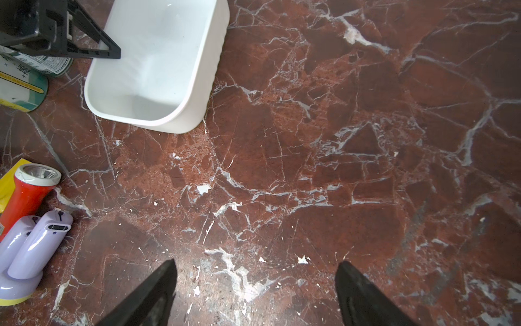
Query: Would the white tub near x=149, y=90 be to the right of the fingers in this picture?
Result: no
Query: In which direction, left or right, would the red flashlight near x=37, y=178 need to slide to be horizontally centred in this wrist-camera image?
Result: right
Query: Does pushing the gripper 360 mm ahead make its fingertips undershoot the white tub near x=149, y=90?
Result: no
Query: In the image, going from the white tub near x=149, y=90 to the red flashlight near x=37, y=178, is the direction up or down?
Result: down
